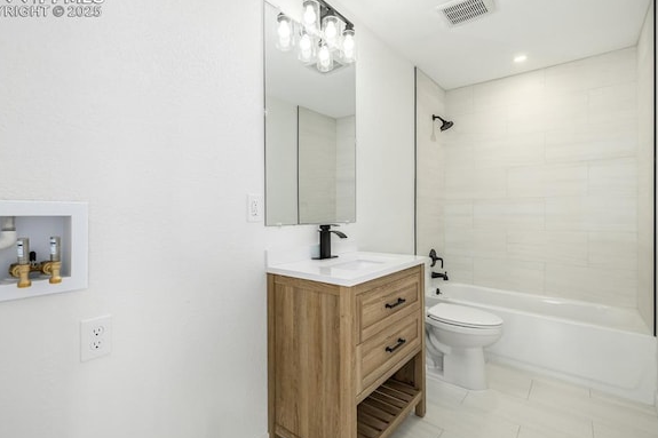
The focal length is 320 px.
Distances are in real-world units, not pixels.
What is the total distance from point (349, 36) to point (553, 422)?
8.39ft

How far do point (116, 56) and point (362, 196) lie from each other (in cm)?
153

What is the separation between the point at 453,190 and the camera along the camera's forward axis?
3.40m

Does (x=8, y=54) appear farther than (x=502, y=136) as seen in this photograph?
No

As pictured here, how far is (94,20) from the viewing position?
1008 mm

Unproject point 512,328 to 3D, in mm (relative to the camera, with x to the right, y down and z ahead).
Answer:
(1449, 870, 2514)

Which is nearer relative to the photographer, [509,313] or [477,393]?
[477,393]

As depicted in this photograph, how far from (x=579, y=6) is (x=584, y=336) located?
221cm

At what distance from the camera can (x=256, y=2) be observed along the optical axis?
1522 mm

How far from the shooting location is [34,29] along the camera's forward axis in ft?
2.96

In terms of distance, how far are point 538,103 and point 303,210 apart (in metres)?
2.58

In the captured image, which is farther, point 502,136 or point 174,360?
point 502,136

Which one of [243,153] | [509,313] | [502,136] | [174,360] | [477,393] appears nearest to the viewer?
[174,360]

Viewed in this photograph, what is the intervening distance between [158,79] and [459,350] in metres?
2.38

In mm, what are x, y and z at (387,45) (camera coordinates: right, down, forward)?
(454, -1358, 2483)

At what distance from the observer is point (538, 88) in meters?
2.94

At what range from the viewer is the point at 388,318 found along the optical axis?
1559 mm

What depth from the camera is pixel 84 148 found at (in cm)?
99

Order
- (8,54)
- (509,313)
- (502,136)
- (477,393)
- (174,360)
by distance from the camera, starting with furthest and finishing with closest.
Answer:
(502,136) > (509,313) > (477,393) > (174,360) > (8,54)

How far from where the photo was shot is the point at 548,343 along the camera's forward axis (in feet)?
7.76

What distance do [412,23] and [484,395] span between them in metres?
2.58

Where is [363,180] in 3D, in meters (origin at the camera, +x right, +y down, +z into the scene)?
(0.24, -0.27, 2.21)

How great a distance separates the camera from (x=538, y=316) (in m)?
2.45
